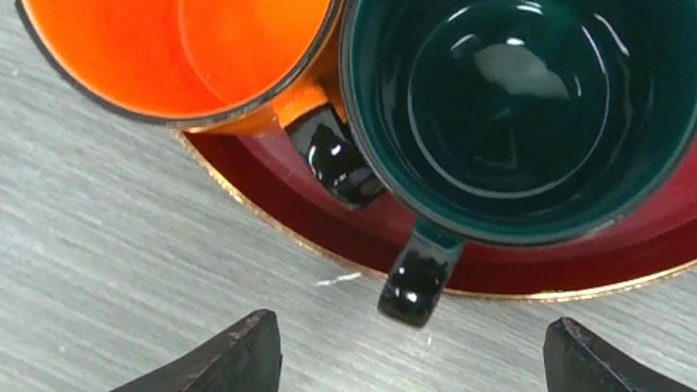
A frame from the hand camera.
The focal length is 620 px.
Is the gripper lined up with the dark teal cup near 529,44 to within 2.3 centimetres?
No.
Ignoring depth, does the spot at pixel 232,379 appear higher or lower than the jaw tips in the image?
Lower.
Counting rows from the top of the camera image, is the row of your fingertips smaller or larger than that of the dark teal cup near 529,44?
Larger.
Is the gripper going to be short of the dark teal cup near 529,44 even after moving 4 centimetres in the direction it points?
Yes.
